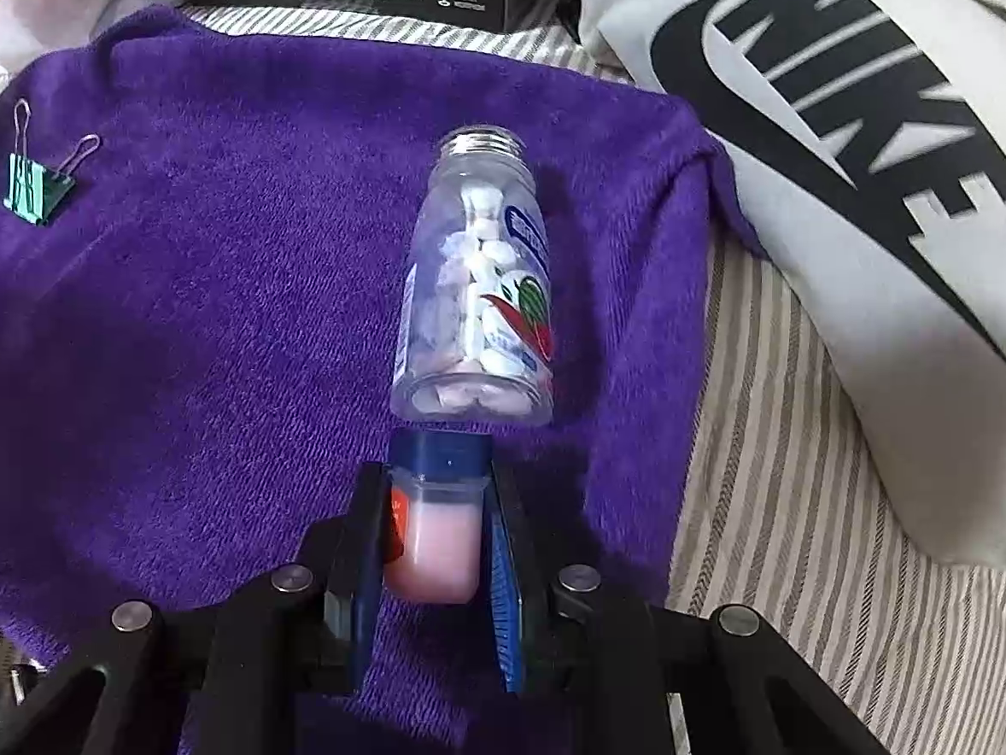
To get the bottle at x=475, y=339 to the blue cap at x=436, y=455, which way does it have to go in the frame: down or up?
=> down
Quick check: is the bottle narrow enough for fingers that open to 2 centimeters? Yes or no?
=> no
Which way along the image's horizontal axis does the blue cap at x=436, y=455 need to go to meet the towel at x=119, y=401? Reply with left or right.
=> left
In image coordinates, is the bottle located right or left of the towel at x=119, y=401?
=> right
